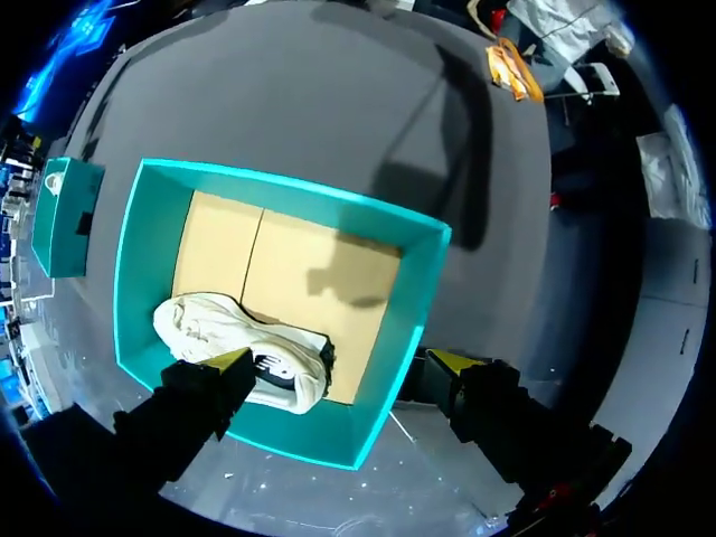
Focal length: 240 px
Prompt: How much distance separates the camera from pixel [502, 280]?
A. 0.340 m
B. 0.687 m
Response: A

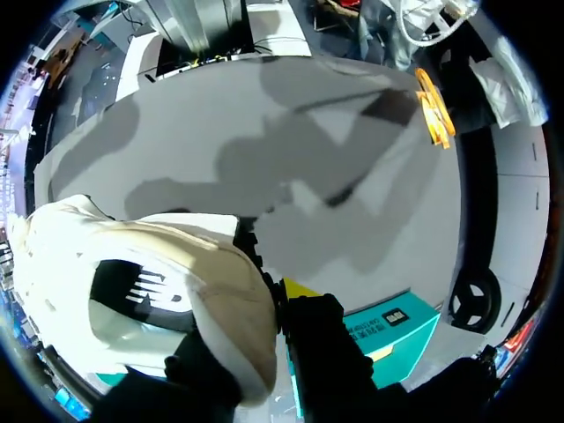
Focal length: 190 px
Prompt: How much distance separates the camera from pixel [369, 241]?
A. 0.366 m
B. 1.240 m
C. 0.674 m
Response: A

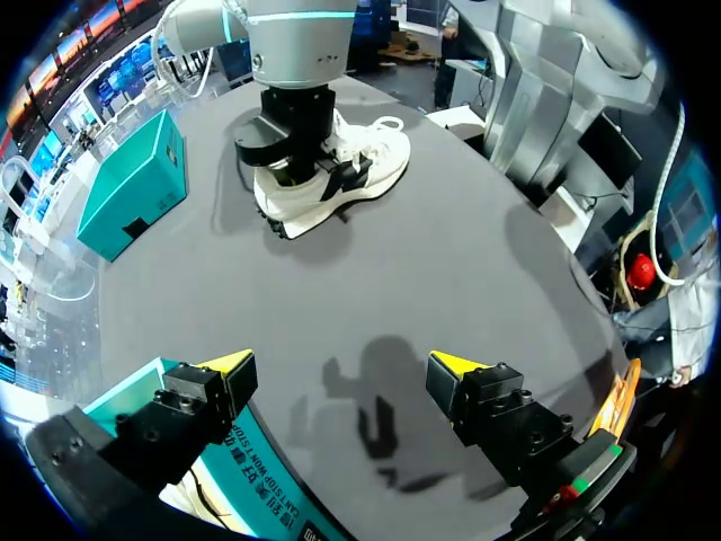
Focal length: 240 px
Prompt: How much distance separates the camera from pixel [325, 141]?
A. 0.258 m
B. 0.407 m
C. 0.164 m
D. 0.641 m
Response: A

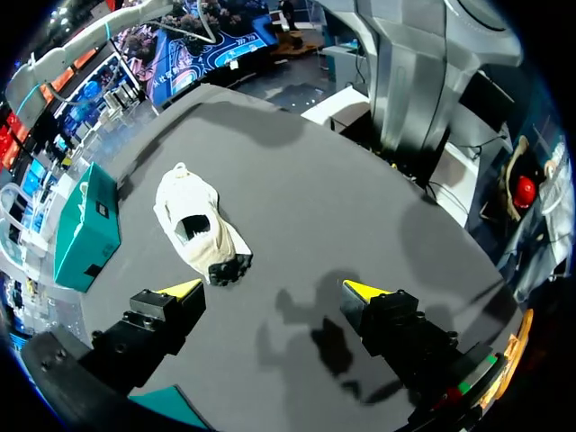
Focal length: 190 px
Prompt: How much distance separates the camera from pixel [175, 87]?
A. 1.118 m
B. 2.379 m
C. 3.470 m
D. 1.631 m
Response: D

